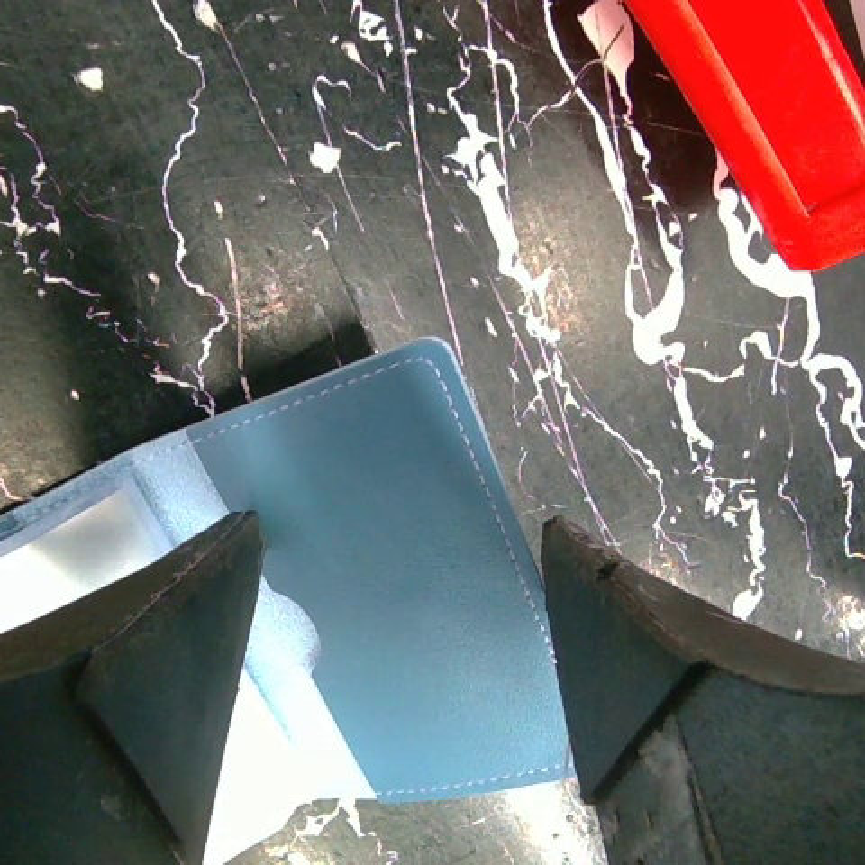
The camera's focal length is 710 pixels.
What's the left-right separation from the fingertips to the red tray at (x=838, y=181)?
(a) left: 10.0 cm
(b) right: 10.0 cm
(b) right: 10.0 cm

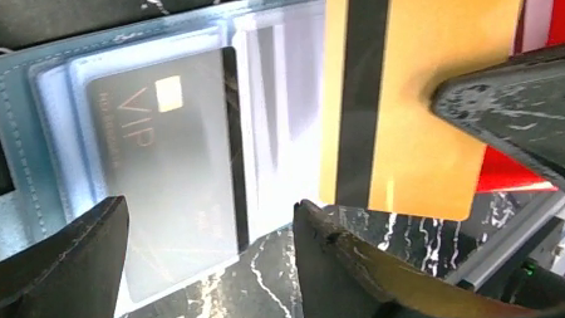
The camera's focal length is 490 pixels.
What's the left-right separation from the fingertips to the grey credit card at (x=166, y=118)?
left: 1.4 cm

